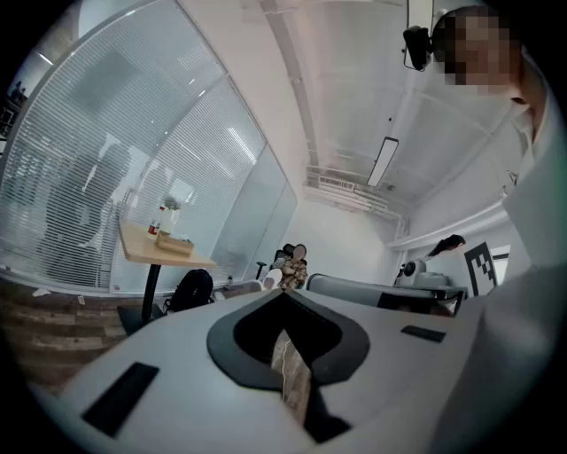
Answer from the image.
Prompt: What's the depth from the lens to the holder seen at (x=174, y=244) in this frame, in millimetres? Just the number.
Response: 680

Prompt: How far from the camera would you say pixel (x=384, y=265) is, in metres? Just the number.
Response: 2.780

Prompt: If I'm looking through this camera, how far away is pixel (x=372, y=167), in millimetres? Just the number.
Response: 2530

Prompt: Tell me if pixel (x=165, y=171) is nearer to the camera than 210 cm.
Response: yep

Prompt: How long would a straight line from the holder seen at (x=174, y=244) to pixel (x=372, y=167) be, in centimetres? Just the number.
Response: 353.1

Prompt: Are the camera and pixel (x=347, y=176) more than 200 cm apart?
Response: yep

